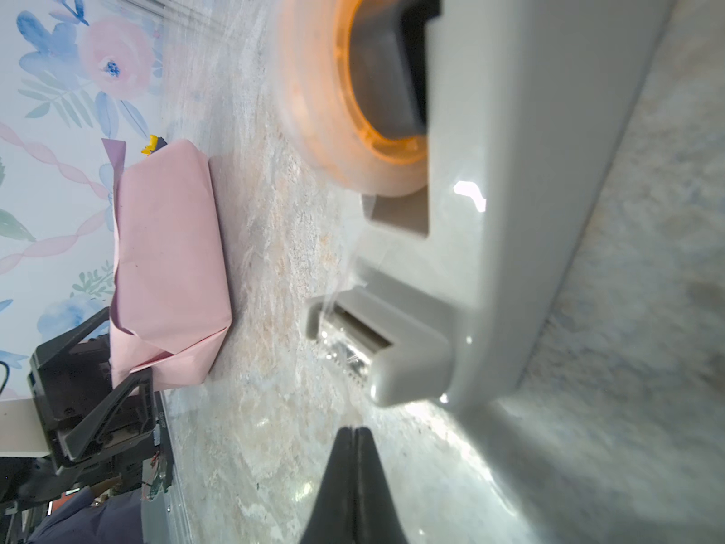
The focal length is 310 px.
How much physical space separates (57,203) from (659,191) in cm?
90.4

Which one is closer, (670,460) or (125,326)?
(670,460)

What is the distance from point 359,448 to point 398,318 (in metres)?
0.035

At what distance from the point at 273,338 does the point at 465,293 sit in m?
0.169

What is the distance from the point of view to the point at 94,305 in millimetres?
705

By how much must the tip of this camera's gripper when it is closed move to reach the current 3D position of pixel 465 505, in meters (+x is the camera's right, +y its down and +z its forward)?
(0.036, 0.018, 0.002)

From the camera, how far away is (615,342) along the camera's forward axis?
6.9cm

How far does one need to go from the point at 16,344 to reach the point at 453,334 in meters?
0.964

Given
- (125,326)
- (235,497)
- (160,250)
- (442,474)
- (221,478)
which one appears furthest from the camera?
(221,478)

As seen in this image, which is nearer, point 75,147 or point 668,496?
point 668,496

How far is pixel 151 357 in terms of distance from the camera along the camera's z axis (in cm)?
24.4

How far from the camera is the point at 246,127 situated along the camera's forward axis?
0.245 metres

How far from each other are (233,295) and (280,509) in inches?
6.17

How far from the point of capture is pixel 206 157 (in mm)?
326

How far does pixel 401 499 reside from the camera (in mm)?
117

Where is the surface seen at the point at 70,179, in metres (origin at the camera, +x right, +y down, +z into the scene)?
(-0.617, -0.184, 0.625)

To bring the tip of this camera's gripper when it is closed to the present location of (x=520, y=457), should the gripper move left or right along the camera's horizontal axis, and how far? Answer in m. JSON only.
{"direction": "right", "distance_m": 0.047}

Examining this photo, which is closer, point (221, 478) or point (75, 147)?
point (221, 478)

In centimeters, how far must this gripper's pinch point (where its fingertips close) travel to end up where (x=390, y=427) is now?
3.2

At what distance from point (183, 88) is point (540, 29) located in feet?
1.768

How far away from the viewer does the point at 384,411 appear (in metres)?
0.124

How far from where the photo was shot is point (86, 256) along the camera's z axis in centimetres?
67.2

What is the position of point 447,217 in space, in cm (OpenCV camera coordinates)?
(1.6, -1.0, 6.1)

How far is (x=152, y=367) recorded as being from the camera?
0.257 meters

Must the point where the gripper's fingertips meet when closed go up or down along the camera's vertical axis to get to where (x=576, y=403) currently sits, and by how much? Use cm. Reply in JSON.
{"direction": "up", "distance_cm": 2.1}

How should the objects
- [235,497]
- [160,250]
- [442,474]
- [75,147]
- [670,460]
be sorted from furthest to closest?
[75,147] → [235,497] → [160,250] → [442,474] → [670,460]

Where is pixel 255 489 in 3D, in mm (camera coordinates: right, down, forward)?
(-81, 154, 228)
